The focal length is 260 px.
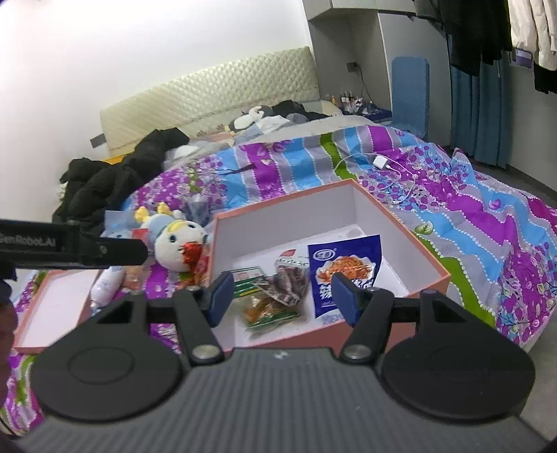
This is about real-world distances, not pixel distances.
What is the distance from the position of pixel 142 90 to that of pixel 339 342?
2.252 metres

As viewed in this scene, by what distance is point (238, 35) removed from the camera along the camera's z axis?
1.720 metres

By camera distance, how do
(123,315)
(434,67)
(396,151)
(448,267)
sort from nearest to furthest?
(123,315), (448,267), (396,151), (434,67)

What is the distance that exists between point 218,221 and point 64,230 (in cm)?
44.2

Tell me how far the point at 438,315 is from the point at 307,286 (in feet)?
1.342

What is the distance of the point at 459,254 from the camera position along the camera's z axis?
0.421 m

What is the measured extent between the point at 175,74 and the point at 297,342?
2.166 meters

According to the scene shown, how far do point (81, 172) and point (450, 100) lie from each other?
2.832m

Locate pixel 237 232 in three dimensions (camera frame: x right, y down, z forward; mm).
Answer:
(-100, 36, 571)

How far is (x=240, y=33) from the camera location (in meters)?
1.718

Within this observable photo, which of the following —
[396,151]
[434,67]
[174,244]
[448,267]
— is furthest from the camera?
[434,67]

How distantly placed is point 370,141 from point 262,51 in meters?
1.532

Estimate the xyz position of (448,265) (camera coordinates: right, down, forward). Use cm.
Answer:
(30.6, 9.1, 39.8)

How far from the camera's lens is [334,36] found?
180.7 cm

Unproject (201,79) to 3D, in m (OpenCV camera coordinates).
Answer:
(-0.638, -1.078, 1.769)

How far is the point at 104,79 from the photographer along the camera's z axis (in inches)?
62.63

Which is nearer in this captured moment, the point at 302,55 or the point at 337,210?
the point at 337,210

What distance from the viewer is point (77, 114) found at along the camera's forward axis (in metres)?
1.638

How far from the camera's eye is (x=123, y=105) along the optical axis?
5.559ft

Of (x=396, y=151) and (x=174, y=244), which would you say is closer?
(x=174, y=244)

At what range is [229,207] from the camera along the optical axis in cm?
80.0

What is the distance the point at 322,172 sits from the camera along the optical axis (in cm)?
85.5

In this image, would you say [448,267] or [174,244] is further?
[174,244]
